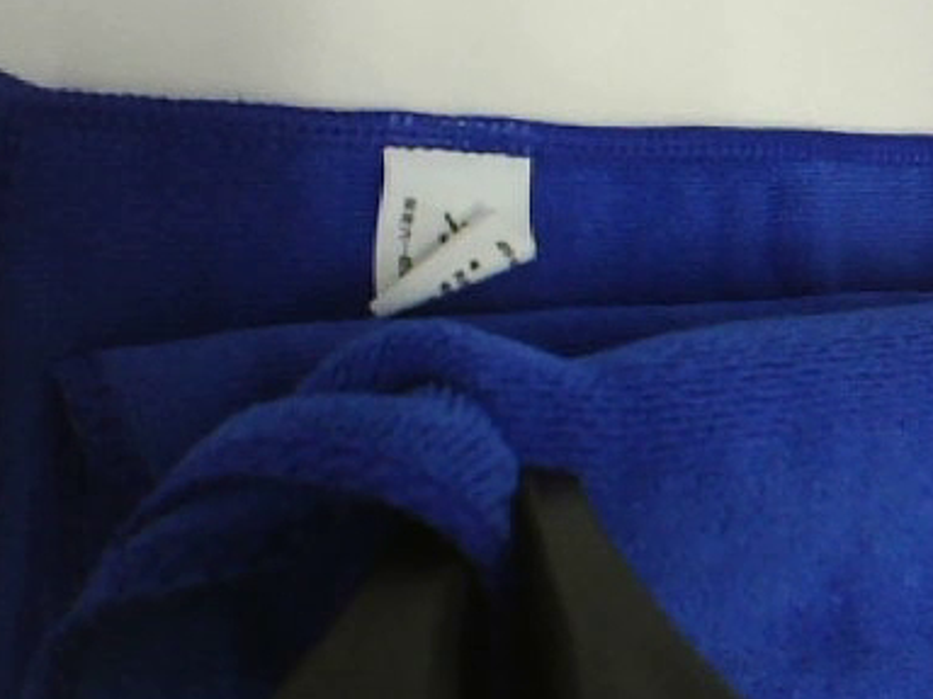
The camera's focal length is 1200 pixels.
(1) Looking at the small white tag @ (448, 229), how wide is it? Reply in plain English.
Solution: Edge to edge, the small white tag @ (448, 229) spans 0.025 m.
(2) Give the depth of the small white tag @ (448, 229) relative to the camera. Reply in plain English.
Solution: The depth at the small white tag @ (448, 229) is 0.187 m.
